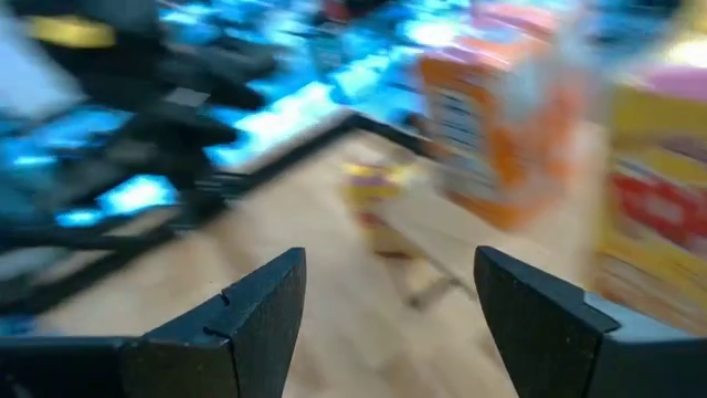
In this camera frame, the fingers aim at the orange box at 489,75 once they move up.
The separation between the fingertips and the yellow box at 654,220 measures 109 mm.
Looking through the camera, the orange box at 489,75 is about 183 mm away.
